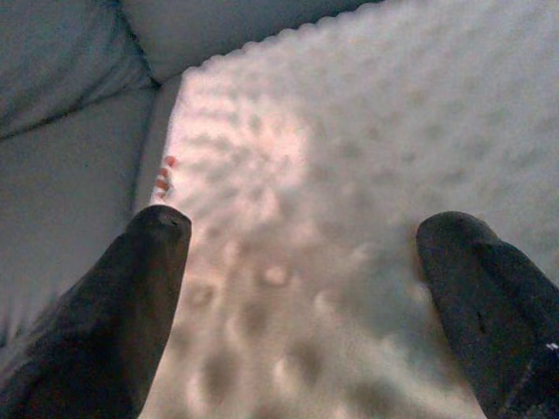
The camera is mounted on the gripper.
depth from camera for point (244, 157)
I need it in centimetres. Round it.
16 cm
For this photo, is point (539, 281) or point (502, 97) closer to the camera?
point (539, 281)
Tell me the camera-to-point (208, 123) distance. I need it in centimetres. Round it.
19 cm
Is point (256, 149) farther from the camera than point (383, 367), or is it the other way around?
point (256, 149)
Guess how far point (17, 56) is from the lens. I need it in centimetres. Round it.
35 cm
